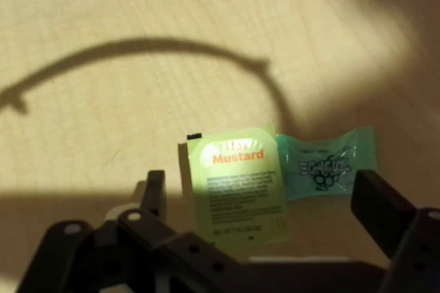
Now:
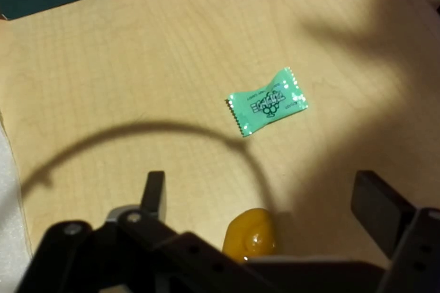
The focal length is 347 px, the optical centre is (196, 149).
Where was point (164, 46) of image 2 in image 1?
[144, 45]
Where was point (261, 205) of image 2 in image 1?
hidden
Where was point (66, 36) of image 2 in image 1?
out of view
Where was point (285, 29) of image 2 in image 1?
[316, 23]
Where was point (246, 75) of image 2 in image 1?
[264, 92]
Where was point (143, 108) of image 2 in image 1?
[117, 143]
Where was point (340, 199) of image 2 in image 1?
hidden
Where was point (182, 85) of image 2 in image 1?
[172, 107]
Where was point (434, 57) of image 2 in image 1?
out of view
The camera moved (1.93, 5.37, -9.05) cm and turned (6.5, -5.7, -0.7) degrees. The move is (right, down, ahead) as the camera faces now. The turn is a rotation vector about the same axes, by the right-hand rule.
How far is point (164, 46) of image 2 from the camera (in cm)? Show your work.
Same point in image 1: (144, 45)
Lens distortion: small
With the camera's turn undone = (144, 45) rotated by (-6.5, 5.7, 0.7) degrees = (181, 87)
Parallax in y = 87 - 46 = 41 px
Pixels from centre = 87 - 149 = -62 px
Depth = (focal length × move down - pixels from centre × move ahead) / parallax = (347 × 5.37 - (-62) × (-9.05)) / 41 = (1863.39 - 561.1) / 41 = 1302.29 / 41 = 31.8 cm
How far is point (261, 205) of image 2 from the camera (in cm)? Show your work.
Same point in image 1: hidden, so can't triangulate
Depth ≈ 25.7 cm
